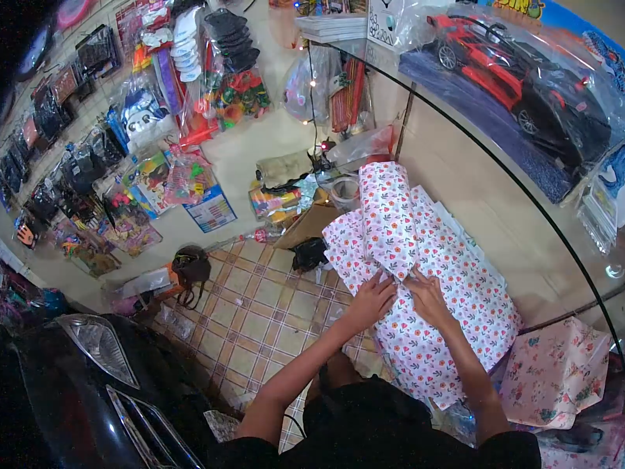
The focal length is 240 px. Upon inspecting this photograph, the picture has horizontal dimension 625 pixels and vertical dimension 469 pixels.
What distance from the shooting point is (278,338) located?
4.575 ft

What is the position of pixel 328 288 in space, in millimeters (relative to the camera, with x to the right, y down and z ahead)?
(96, 347, 1535)

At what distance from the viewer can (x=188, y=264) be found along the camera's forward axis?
60.61 inches

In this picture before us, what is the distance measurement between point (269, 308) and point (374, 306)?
44.46 inches

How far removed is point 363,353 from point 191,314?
118.3 centimetres

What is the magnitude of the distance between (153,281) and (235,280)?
24.81 inches

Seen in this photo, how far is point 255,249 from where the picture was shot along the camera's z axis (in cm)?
169.9

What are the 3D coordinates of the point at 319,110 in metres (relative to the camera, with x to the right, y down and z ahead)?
(0.011, -0.421, 0.744)

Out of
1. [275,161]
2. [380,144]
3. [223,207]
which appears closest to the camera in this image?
[380,144]

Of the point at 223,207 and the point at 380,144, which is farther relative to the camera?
the point at 223,207

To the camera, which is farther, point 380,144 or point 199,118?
point 199,118

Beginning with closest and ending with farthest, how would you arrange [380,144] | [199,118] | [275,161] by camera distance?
[380,144], [199,118], [275,161]

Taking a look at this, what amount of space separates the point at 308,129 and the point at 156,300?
1.54 meters

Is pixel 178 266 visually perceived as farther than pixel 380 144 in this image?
Yes

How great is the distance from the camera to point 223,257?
1.65m

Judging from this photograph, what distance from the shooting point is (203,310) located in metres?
1.51

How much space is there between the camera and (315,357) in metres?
0.41

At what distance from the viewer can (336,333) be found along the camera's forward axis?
0.43m

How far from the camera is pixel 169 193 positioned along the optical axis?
1059 mm

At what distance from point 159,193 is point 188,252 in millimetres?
607

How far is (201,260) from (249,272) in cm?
36.7

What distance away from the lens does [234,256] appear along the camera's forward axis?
5.475ft

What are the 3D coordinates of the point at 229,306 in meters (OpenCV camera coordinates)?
(-0.576, 0.481, 1.508)
